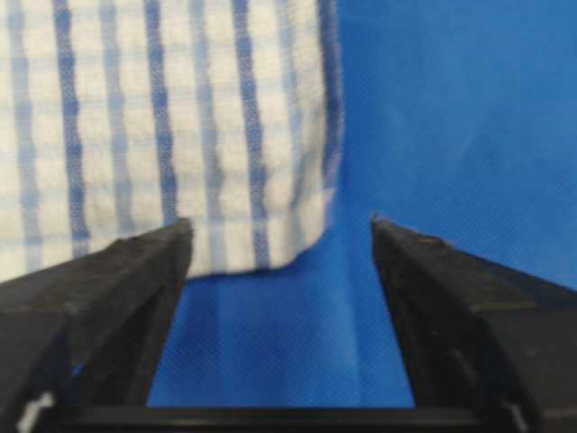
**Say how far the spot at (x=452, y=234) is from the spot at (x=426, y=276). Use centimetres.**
8.2cm

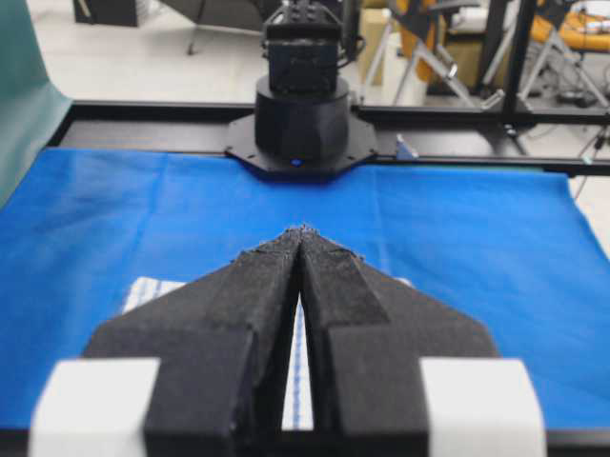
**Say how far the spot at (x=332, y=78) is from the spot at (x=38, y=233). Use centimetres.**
39.7cm

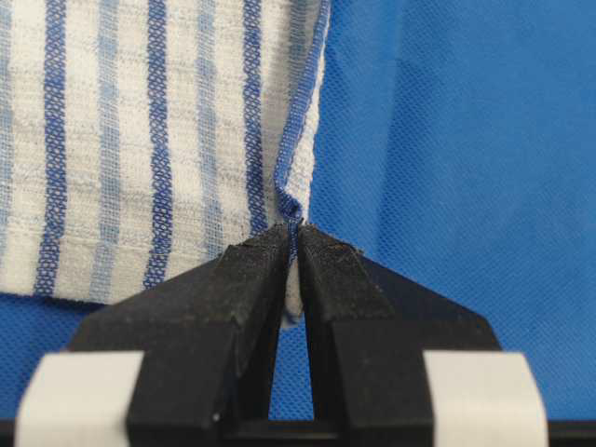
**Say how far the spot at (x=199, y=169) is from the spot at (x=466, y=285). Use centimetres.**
9.1cm

